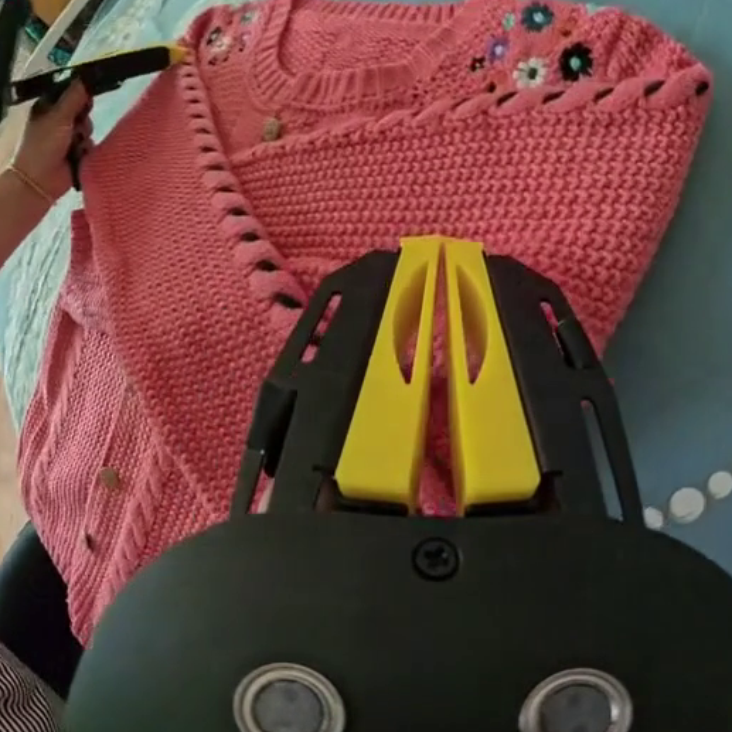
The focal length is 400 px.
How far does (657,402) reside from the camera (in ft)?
0.53

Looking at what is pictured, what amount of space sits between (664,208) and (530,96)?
0.297 feet

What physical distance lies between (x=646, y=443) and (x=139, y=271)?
1.104 ft

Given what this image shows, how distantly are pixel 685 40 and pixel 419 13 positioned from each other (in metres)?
0.20

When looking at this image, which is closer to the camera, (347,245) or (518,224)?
(518,224)

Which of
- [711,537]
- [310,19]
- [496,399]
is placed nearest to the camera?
[496,399]

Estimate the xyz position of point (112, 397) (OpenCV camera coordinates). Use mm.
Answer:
(-221, 39, 322)

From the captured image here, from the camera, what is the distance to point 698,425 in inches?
5.92

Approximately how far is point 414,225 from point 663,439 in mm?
168

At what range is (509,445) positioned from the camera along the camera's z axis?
0.228 feet

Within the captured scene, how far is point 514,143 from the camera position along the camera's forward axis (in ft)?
0.55

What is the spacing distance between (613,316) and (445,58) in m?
0.19

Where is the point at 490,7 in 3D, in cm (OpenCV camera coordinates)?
(7.4, -22.8, 17.6)

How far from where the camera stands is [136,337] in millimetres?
252

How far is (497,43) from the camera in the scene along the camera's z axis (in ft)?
0.58

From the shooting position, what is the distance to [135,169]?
1.005 ft

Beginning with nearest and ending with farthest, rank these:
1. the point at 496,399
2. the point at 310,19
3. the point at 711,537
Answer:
the point at 496,399 < the point at 711,537 < the point at 310,19

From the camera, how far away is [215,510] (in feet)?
0.76

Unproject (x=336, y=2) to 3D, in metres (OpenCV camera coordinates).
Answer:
(-0.042, -0.309, 0.250)

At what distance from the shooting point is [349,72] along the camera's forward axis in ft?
0.71

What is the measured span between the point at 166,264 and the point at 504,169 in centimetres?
22.9

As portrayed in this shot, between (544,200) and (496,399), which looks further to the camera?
(544,200)

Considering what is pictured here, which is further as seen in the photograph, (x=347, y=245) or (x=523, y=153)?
(x=347, y=245)
